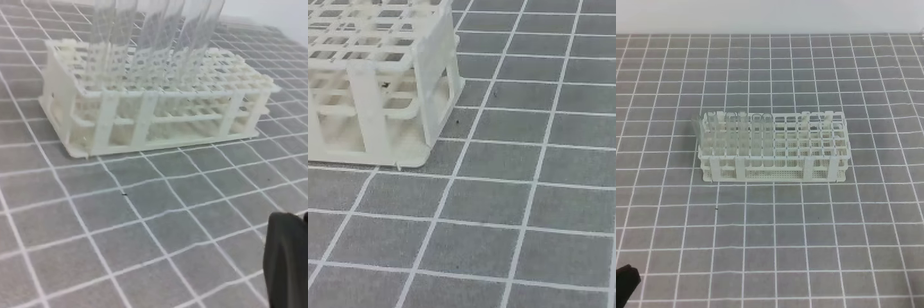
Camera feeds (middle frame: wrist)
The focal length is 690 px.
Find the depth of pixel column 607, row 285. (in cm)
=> 30.1
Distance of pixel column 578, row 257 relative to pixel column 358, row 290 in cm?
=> 10.2
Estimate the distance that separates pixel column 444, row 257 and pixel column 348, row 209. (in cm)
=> 6.7
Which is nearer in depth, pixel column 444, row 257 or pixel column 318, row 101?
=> pixel column 444, row 257
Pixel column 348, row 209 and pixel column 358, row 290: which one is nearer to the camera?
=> pixel column 358, row 290
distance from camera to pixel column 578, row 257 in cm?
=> 31.8
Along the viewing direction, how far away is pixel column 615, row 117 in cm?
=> 41.4
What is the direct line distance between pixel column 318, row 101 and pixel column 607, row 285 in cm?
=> 18.6
